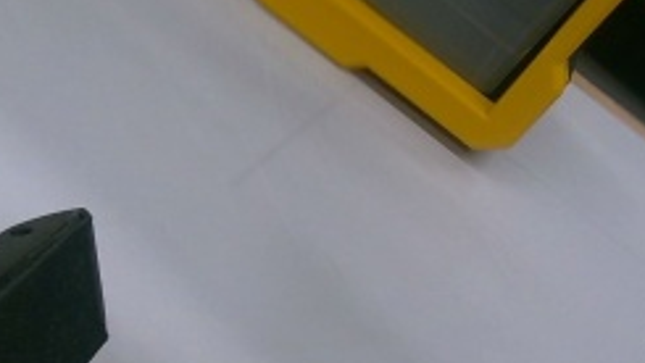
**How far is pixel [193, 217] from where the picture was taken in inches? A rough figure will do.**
6

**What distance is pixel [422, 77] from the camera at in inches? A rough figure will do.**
9

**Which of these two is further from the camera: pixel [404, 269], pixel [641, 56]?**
pixel [641, 56]

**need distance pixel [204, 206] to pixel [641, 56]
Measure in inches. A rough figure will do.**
60

